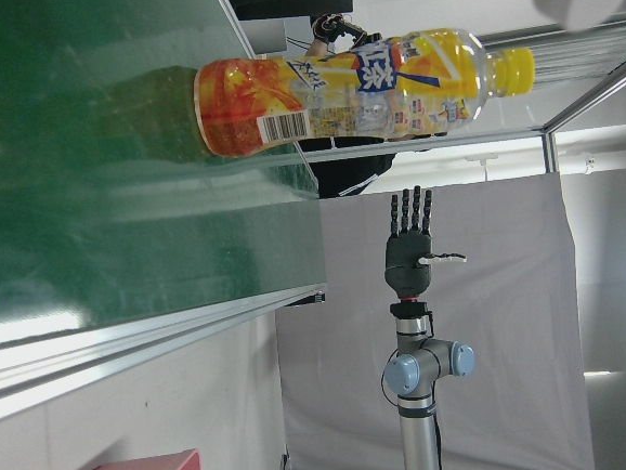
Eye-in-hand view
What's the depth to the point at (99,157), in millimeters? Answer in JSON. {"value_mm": 210}
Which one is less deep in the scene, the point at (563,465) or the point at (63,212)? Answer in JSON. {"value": "point at (63,212)"}
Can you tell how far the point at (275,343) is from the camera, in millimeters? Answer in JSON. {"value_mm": 1589}
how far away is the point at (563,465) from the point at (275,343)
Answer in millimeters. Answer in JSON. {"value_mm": 938}
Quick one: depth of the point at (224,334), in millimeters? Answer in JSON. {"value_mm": 1052}
